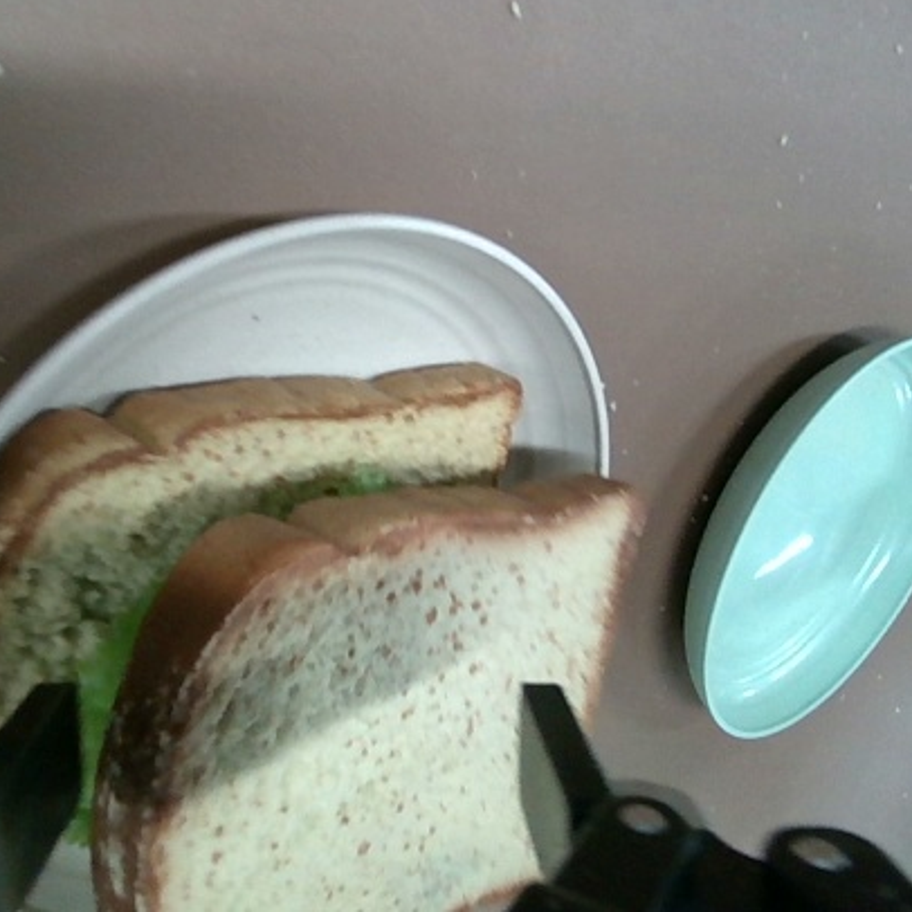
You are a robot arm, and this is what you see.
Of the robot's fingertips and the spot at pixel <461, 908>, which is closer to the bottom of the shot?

The spot at pixel <461, 908> is nearer the bottom of the shot than the robot's fingertips.

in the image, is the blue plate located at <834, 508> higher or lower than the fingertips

In the image, the blue plate located at <834, 508> appears higher than the fingertips.

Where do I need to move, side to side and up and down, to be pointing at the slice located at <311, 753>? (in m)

Needs 0.001 meters right and 0.015 meters down to point at the slice located at <311, 753>.

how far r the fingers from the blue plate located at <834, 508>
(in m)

I estimate 0.352 meters.

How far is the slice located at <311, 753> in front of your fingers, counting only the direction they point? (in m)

Approximately 0.013 meters.

